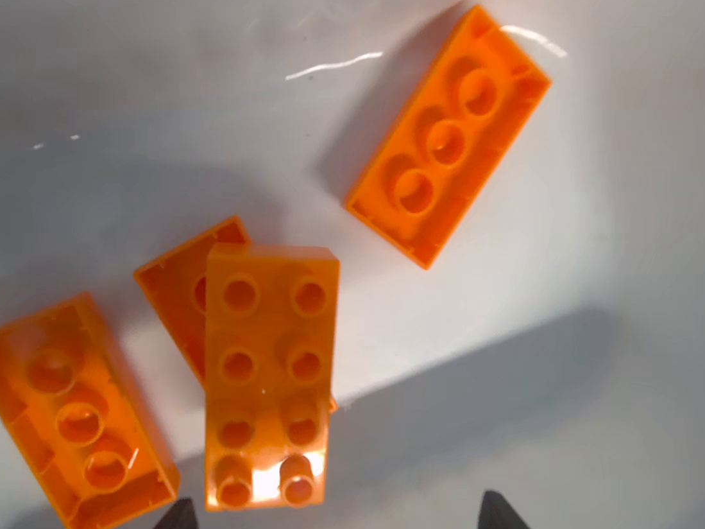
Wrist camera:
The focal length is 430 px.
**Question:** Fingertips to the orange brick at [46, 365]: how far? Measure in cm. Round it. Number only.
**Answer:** 9

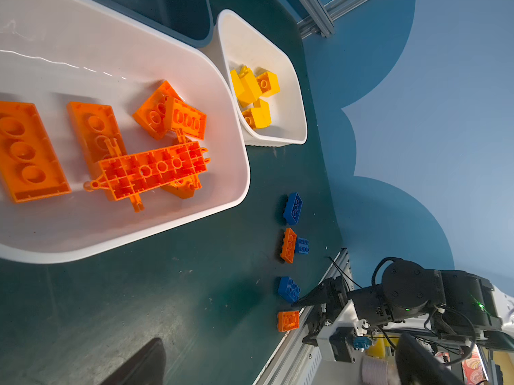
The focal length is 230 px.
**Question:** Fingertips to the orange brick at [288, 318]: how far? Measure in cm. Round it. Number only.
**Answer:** 37

